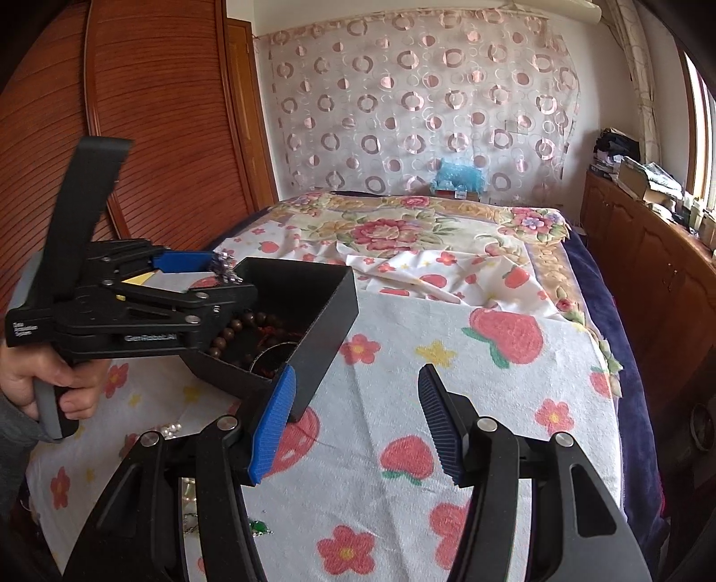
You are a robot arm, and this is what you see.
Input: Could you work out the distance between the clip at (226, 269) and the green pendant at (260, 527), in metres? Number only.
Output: 0.198
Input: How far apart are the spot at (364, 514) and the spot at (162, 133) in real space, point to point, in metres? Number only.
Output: 1.216
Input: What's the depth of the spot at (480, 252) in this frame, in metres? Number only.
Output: 0.875
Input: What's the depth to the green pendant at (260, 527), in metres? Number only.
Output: 0.122
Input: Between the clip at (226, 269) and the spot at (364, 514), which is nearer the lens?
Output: spot at (364, 514)
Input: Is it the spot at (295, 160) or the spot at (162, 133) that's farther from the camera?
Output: spot at (295, 160)
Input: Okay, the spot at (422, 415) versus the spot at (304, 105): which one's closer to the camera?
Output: spot at (422, 415)
